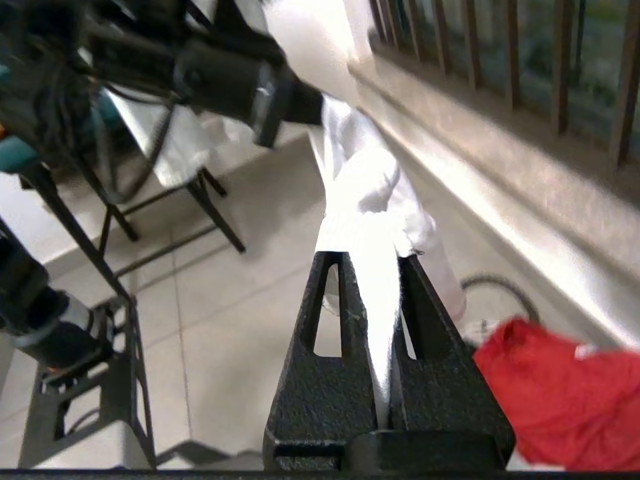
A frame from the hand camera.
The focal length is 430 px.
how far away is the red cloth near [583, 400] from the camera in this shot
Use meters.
0.377 meters, roughly.
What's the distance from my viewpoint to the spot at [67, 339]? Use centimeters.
The depth is 57.1 centimeters.
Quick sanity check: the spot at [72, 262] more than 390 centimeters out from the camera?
no
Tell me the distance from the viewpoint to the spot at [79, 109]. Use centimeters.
Maybe 108.3 centimeters.
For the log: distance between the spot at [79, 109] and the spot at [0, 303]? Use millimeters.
About 744 millimeters.
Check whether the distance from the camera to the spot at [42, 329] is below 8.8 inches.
no
